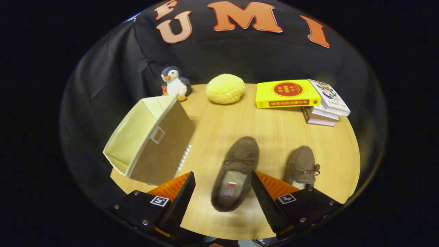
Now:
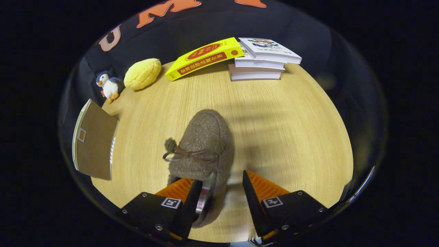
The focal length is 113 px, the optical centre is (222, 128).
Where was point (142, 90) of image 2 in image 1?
[223, 105]
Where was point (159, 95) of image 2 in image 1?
[249, 118]
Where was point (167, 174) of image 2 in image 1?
hidden
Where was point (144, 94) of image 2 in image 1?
[227, 111]
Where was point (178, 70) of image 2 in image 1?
[269, 102]
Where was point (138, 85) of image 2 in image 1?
[224, 100]
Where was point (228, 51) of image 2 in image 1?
[312, 100]
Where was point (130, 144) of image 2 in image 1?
[216, 157]
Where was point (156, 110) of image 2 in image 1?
[249, 133]
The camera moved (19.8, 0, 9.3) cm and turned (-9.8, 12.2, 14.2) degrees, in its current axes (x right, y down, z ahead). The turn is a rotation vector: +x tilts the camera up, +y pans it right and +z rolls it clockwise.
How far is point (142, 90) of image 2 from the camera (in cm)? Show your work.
In image 1: (223, 105)
Lens distortion: too large to triangulate
Estimated depth ≈ 35.5 cm
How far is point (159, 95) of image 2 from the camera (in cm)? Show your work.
In image 1: (249, 118)
Lens distortion: too large to triangulate
Estimated depth ≈ 31.7 cm
